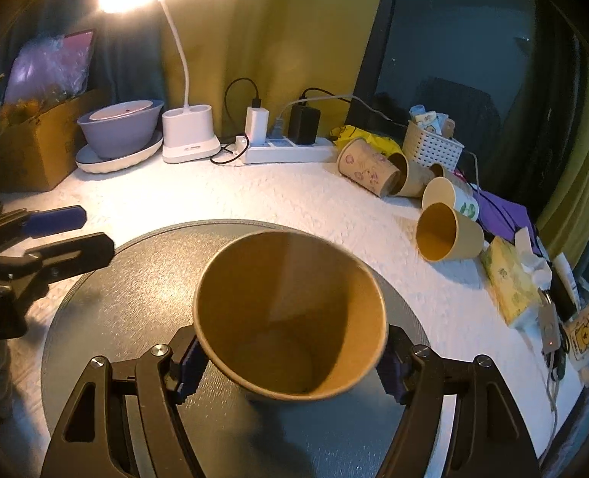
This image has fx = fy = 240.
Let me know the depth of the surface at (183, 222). I'd say 23.8 cm.
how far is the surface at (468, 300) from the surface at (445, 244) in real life approx 7.2 cm
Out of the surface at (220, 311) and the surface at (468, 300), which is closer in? The surface at (220, 311) is the nearer one.
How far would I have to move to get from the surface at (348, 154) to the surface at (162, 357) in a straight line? approx 35.0 cm
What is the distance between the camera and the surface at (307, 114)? 36.1 cm from the camera.
